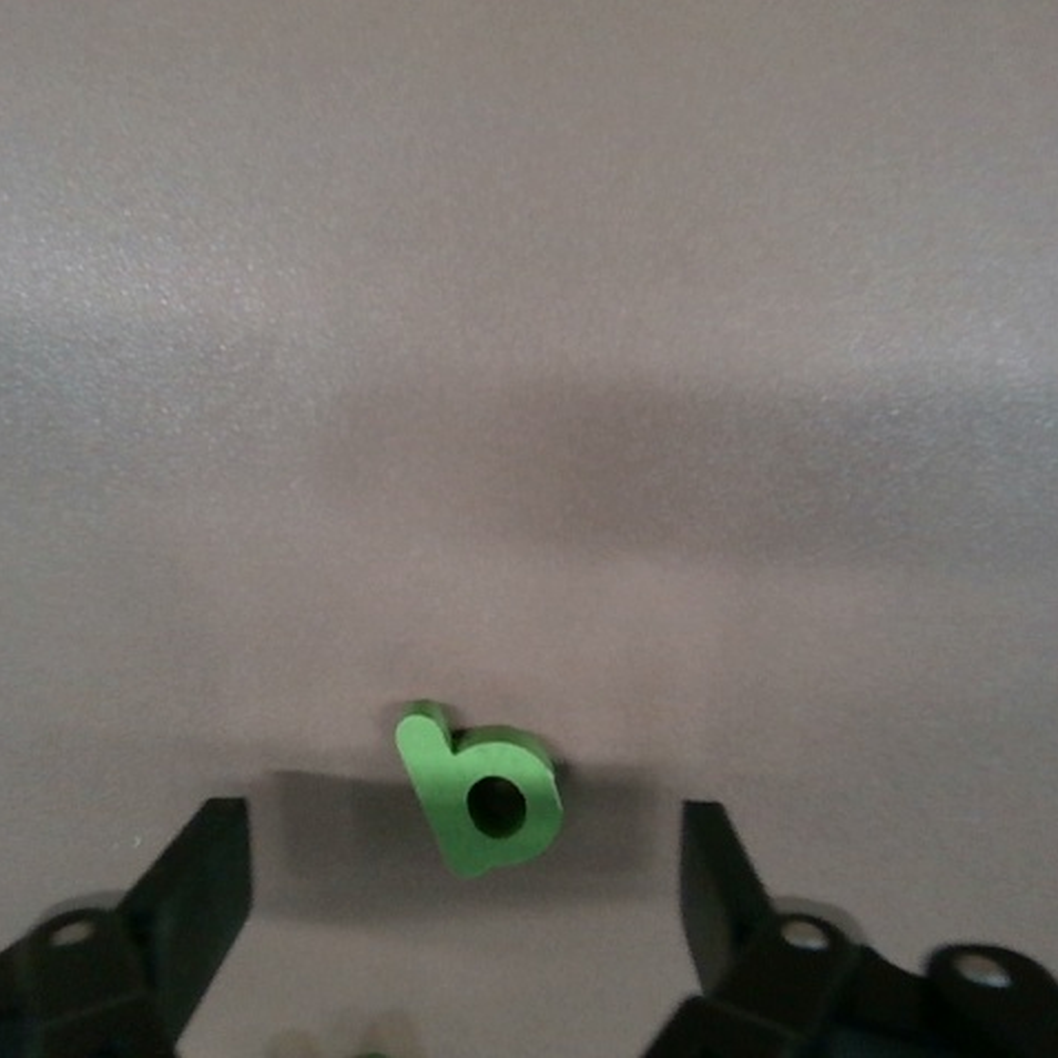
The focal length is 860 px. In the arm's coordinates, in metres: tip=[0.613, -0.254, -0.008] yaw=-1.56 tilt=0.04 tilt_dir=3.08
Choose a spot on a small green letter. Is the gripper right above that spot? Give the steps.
Small green letter: at (480, 792)
Spot straight below the gripper: (463, 860)
Gap right in the image ≈ 0.003 m
Gap up in the image ≈ 0.015 m
Image right, in the arm's axes = (cos(yaw), sin(yaw)) = (cos(-1.56), sin(-1.56)) = (0.011, -1.000)
Image up, in the arm's axes = (-sin(yaw), cos(yaw)) = (1.000, 0.011)
Move = gap right · image right + gap up · image up = 0.003 · (0.011, -1.000) + 0.015 · (1.000, 0.011) = (0.015, -0.003) m
Target = tip + move = (0.613, -0.254) + (0.015, -0.003) = (0.628, -0.257) m
Length of the move = √(0.015² + (-0.003)²) = 0.015 m
Lined up (within 0.02 m)? 0.015 < 0.02, so yes
